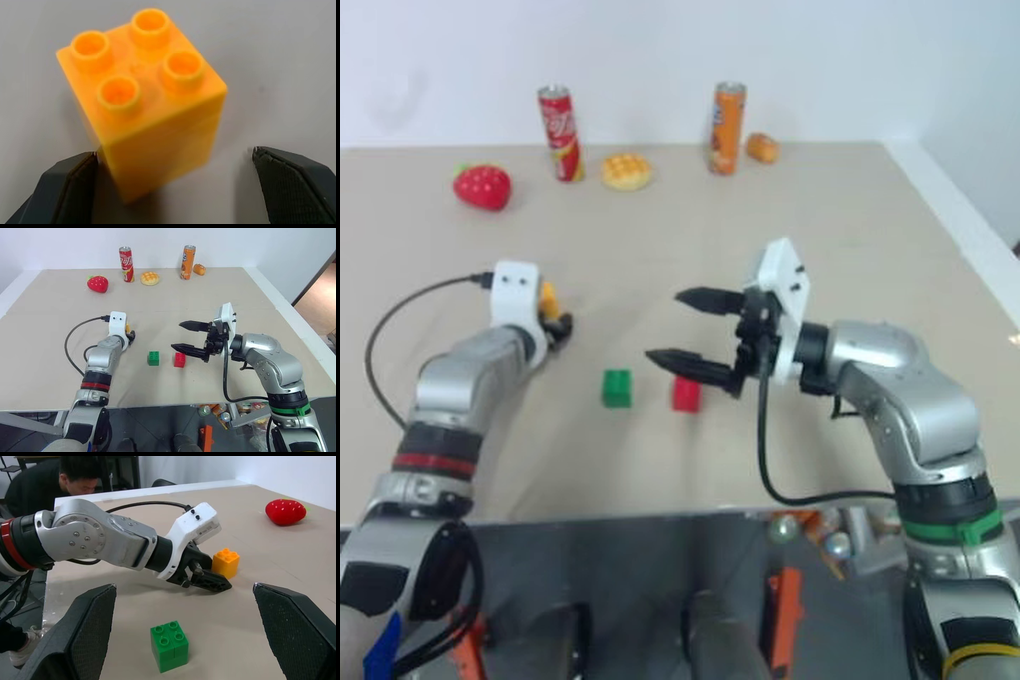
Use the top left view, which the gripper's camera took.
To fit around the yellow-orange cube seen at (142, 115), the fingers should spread 3.3 cm.
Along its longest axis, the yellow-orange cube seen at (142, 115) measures 4.7 cm.
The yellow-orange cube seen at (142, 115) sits 7.4 cm from the camera.
